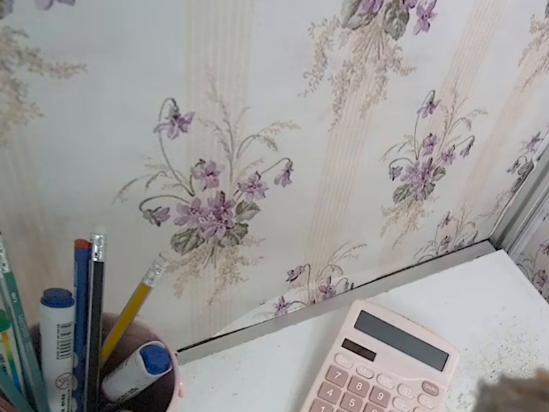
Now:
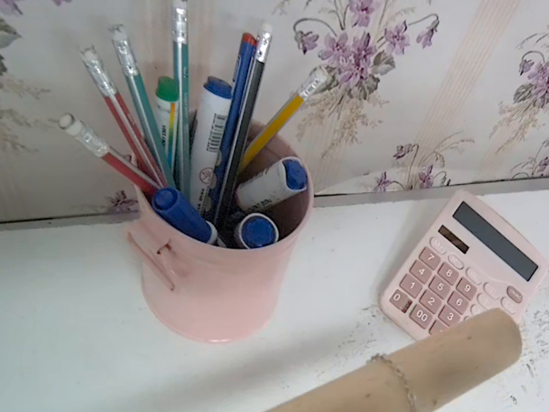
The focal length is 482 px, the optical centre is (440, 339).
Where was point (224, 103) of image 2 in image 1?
[66, 311]
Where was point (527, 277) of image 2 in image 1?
[440, 367]
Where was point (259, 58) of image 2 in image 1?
[96, 258]
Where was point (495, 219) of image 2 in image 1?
[396, 319]
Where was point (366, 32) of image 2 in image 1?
[219, 191]
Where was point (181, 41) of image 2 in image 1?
[3, 270]
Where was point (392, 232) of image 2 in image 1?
[297, 356]
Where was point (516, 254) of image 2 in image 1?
[425, 347]
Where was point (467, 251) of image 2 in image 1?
[374, 358]
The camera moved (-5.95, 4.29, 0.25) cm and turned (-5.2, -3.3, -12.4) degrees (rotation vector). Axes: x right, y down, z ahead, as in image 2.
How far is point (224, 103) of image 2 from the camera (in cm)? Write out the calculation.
In image 1: (66, 311)
Lens distortion: small, but non-square pixels can throw off triangulation
Depth by eye ≈ 27.0 cm
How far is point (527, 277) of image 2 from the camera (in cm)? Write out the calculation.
In image 1: (440, 367)
Lens distortion: small
With the camera's turn undone = (440, 367) rotated by (5.2, 3.3, 12.4) degrees = (466, 326)
Shift in x = 466 - 527 = -61 px
Pixels from centre = 466 - 440 = 26 px
Depth = (focal length × move right - pixels from centre × move ahead) / shift = (482 × (-5.95) - 26 × 0.25) / (-61) = (-2867.9 - 6.5) / (-61) = -2874.4 / (-61) = 47.1 cm
